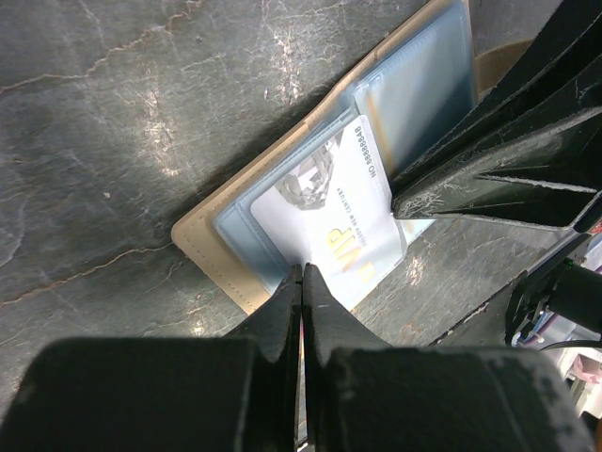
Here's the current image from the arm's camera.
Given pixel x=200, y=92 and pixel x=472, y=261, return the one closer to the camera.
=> pixel x=200, y=92
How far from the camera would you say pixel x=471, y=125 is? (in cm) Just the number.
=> 14.8
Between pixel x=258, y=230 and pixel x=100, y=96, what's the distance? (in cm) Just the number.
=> 6.2
